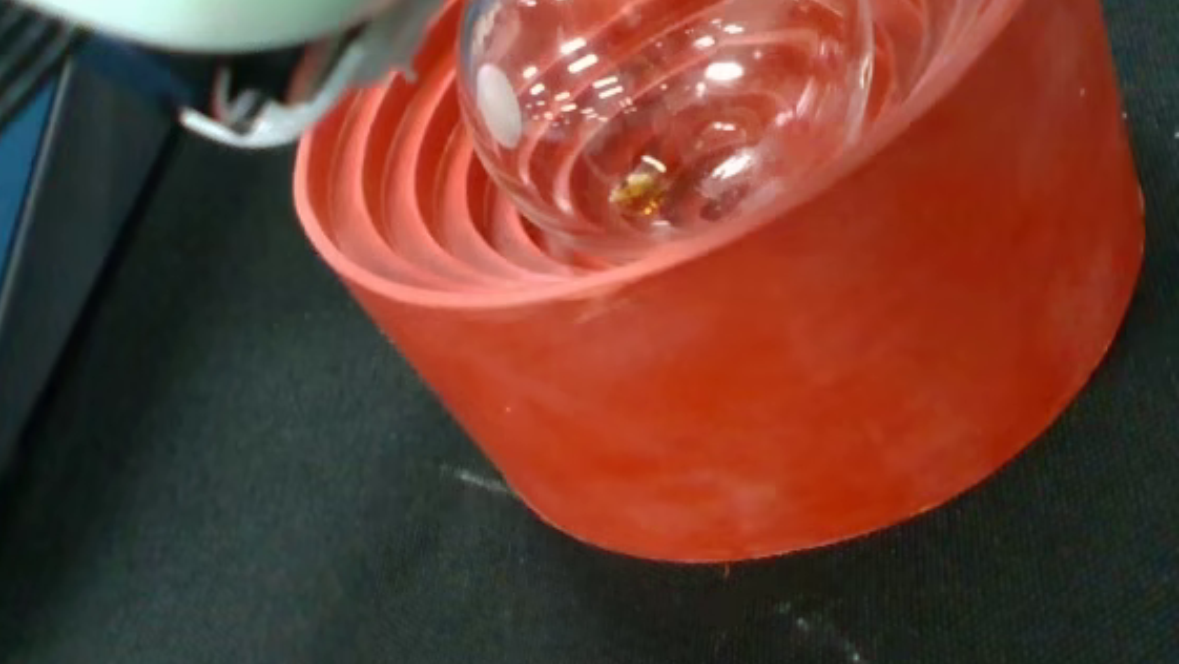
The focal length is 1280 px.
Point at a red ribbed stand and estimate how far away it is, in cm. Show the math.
Location: (797, 377)
Edges: (417, 367), (1111, 70)
Size in the image = √((1111 − 417)² + (367 − 70)²) = 755 px
True size ≈ 8.1 cm
Depth = focal length × true size / size in the image = 1280 × 8.1 / 755 = 13.7 cm
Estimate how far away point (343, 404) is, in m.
0.21
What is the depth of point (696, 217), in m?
0.15
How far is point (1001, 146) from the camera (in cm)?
12.2
